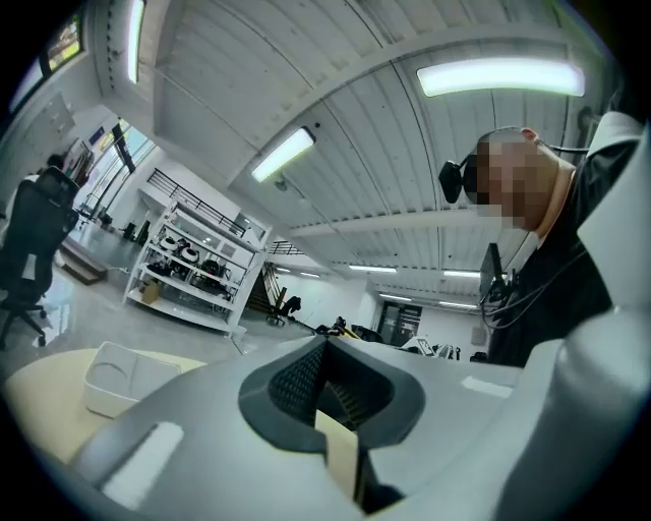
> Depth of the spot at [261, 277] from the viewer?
It's 7.42 m away.
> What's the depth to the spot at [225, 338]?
Depth: 2.43 m.
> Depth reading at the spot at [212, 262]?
About 2.49 m.
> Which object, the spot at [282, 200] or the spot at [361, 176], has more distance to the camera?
The spot at [282, 200] lies farther out.
